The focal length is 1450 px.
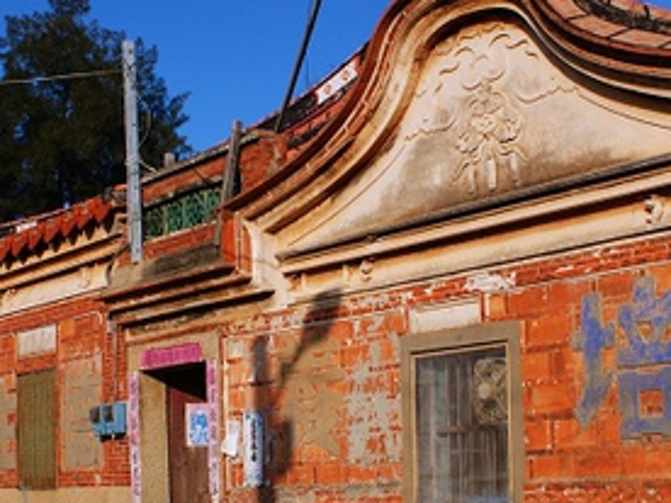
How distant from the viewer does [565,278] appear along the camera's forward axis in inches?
387

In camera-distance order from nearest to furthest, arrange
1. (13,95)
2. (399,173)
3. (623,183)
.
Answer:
(623,183), (399,173), (13,95)

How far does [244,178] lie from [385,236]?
8.74 ft

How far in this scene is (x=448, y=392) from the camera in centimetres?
1091

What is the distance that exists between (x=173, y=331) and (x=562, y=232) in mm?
5422

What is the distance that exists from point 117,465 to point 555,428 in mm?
6629

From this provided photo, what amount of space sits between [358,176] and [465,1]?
1832mm

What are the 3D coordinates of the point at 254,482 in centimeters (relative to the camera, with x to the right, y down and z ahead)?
(-73, 207, 1284)

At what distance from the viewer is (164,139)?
46264 mm

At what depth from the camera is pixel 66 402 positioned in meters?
16.2

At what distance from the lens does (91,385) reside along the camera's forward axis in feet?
51.5

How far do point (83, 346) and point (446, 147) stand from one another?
632 centimetres

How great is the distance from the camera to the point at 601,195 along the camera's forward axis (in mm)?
9523

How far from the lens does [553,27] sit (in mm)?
9842

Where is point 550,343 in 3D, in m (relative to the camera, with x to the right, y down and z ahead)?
(1.47, 0.63, 9.90)

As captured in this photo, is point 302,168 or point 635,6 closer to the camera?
point 635,6

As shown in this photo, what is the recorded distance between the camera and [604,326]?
9.50 metres

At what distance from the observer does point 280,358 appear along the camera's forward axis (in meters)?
12.7

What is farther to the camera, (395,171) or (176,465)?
(176,465)

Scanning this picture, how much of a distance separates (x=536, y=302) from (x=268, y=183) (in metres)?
3.36

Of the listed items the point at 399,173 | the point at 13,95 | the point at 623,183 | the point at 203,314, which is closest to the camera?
the point at 623,183

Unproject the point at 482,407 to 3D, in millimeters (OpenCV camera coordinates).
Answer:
(1078, 1142, 10595)

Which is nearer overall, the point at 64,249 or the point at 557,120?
the point at 557,120
